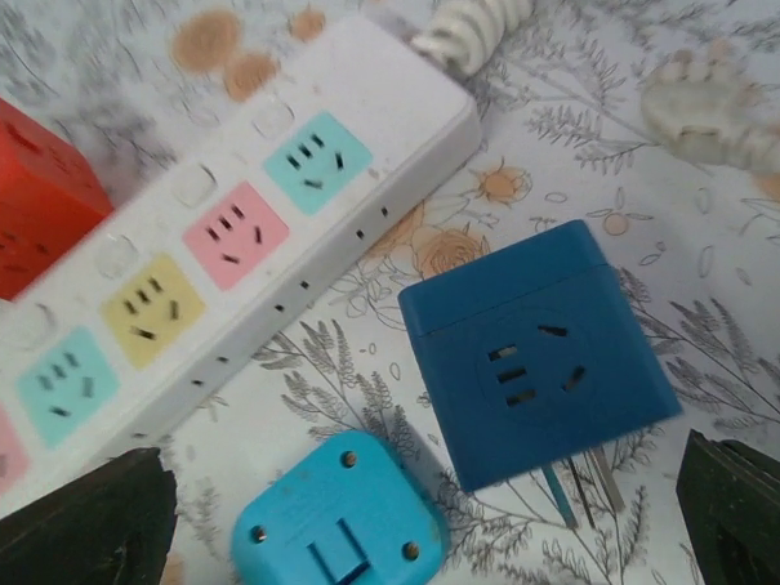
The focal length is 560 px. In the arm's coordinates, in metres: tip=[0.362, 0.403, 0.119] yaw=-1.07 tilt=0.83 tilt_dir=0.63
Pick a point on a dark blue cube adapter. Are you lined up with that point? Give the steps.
Dark blue cube adapter: pixel (535, 353)
Going straight down, the gripper lands at: (468, 485)
Offset right in the picture: about 0.019 m
Offset up in the picture: about 0.032 m
Picture right, in the arm's axes = (cos(yaw), sin(yaw)) = (cos(-1.07), sin(-1.07)) = (0.480, -0.877)
Picture up, in the arm's axes = (-sin(yaw), cos(yaw)) = (0.877, 0.480)
Move = offset right * picture right + offset up * picture up = 0.019 * (0.480, -0.877) + 0.032 * (0.877, 0.480) = (0.037, -0.001) m
Target = tip + move = (0.362, 0.403) + (0.037, -0.001) = (0.399, 0.402) m
Length of the move = sqrt(0.037^2 + (-0.001)^2) = 0.037 m
Lined up (within 0.02 m)? 0.037 >= 0.02, so no
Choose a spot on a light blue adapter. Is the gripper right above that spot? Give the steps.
Light blue adapter: pixel (335, 521)
Going straight down, the gripper lands at: (468, 485)
Offset right in the picture: about -0.049 m
Offset up in the picture: about -0.011 m
Picture right, in the arm's axes = (cos(yaw), sin(yaw)) = (cos(-1.07), sin(-1.07)) = (0.480, -0.877)
Picture up, in the arm's axes = (-sin(yaw), cos(yaw)) = (0.877, 0.480)
Move = offset right * picture right + offset up * picture up = -0.049 * (0.480, -0.877) + (-0.011) * (0.877, 0.480) = (-0.033, 0.038) m
Target = tip + move = (0.362, 0.403) + (-0.033, 0.038) = (0.329, 0.441) m
Length of the move = sqrt((-0.033)^2 + 0.038^2) = 0.050 m
Lined up (within 0.02 m)? 0.050 >= 0.02, so no
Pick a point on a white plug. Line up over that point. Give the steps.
White plug: pixel (703, 108)
Going straight down, the gripper lands at: (468, 485)
Offset right in the picture: about 0.083 m
Offset up in the picture: about 0.123 m
Picture right, in the arm's axes = (cos(yaw), sin(yaw)) = (cos(-1.07), sin(-1.07)) = (0.480, -0.877)
Picture up, in the arm's axes = (-sin(yaw), cos(yaw)) = (0.877, 0.480)
Move = offset right * picture right + offset up * picture up = 0.083 * (0.480, -0.877) + 0.123 * (0.877, 0.480) = (0.148, -0.014) m
Target = tip + move = (0.362, 0.403) + (0.148, -0.014) = (0.510, 0.389) m
Length of the move = sqrt(0.148^2 + (-0.014)^2) = 0.149 m
Lined up before moving (within 0.02 m)? 0.149 >= 0.02, so no
